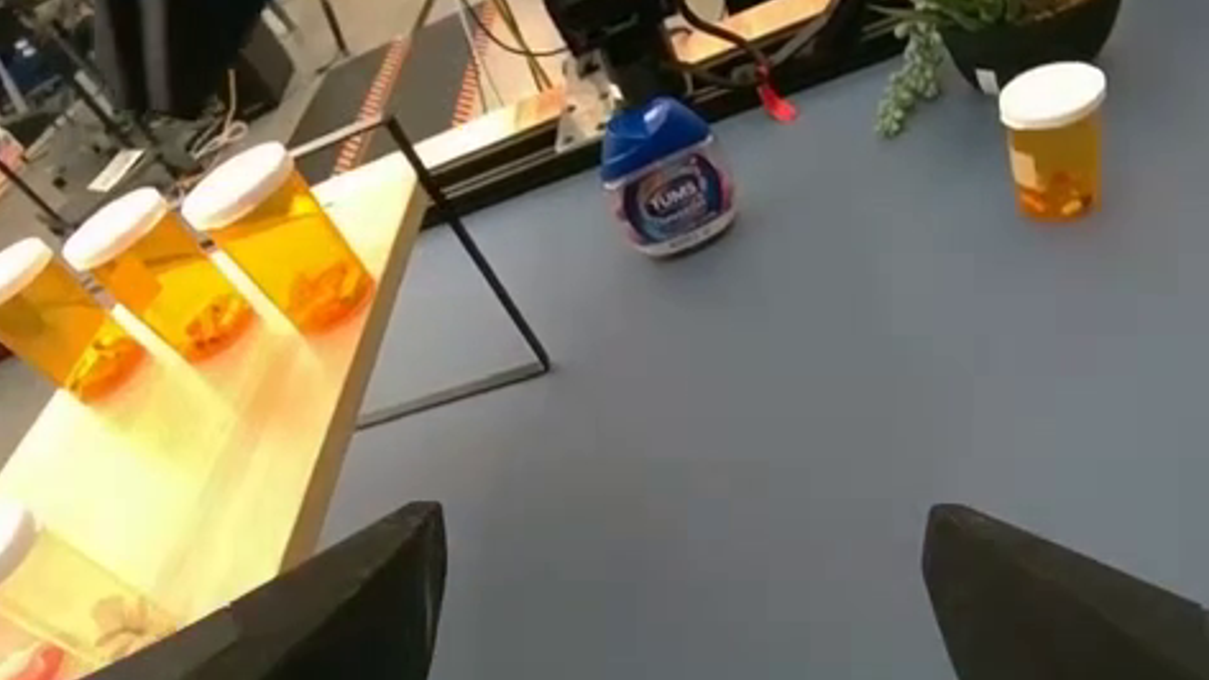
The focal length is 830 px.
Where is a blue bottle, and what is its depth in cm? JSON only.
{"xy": [665, 177], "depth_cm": 49.3}
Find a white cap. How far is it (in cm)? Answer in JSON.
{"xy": [1051, 95], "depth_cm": 39.0}
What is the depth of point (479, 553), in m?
0.431
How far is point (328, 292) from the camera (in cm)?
34.5
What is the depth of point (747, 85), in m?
0.610
